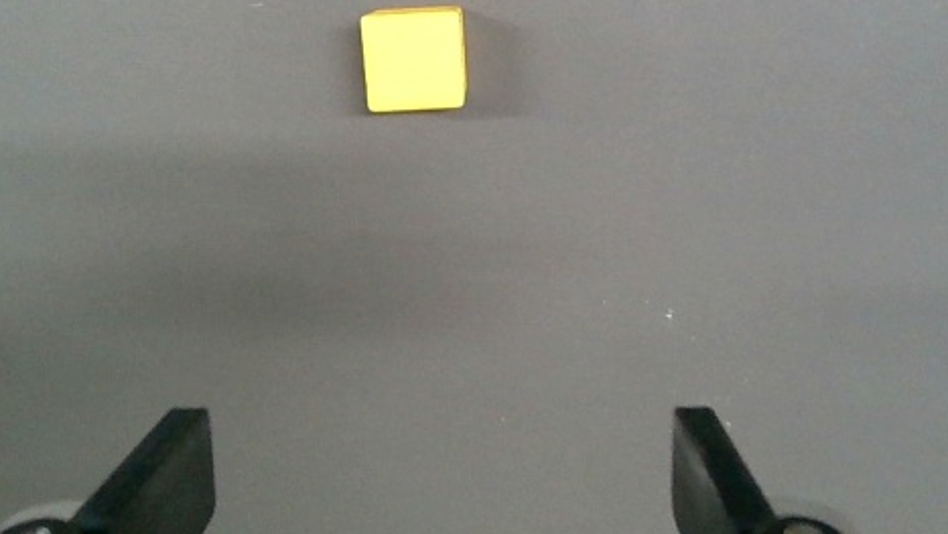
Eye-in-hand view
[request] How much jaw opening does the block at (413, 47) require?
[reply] Around 5.1 cm
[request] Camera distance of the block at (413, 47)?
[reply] Around 40.4 cm
